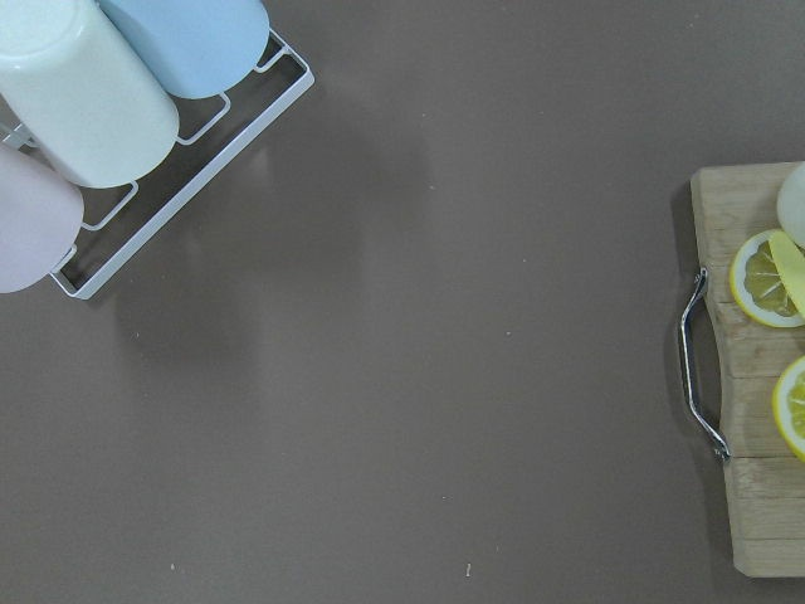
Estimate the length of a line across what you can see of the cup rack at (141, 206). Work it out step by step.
True size ≈ 23.4 cm
Edge pixels: (52, 276), (290, 47)
Apparent size = √((290 − 52)² + (276 − 47)²) = 330 px
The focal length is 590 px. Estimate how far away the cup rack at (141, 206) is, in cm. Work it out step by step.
Depth = focal length × true size / apparent size = 590 × 23.4 / 330 = 41.8 cm
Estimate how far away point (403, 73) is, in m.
0.410
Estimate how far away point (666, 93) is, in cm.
38.7
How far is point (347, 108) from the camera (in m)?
0.411
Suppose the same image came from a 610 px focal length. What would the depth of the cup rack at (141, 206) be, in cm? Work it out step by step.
Depth = focal length × true size / apparent size = 610 × 23.4 / 330 = 43.3 cm
